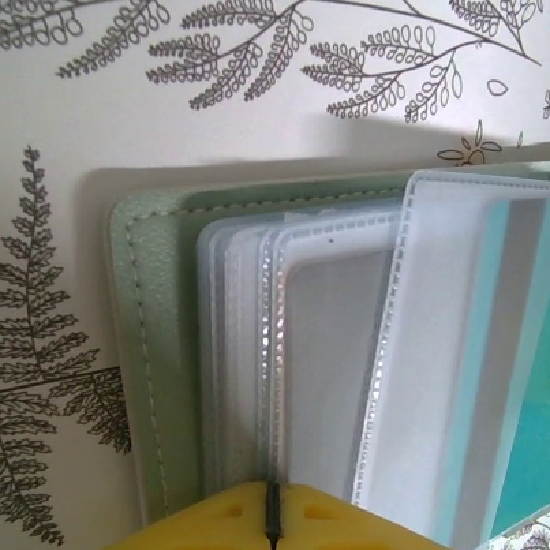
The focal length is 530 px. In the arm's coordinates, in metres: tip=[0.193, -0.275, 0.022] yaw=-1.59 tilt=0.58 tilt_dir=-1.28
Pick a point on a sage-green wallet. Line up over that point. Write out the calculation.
Sage-green wallet: at (154, 227)
Where the gripper would land: (240, 479)
Gap right in the image: about -0.014 m
Gap up in the image: about 0.051 m
Image right, in the arm's axes = (cos(yaw), sin(yaw)) = (cos(-1.59), sin(-1.59)) = (-0.019, -1.000)
Image up, in the arm's axes = (-sin(yaw), cos(yaw)) = (1.000, -0.019)
Move = gap right * image right + gap up * image up = -0.014 * (-0.019, -1.000) + 0.051 * (1.000, -0.019) = (0.051, 0.013) m
Target = tip + move = (0.193, -0.275) + (0.051, 0.013) = (0.244, -0.262) m
Length of the move = sqrt(0.051^2 + 0.013^2) = 0.053 m
Lined up before the move (within 0.02 m)? 0.053 >= 0.02, so no
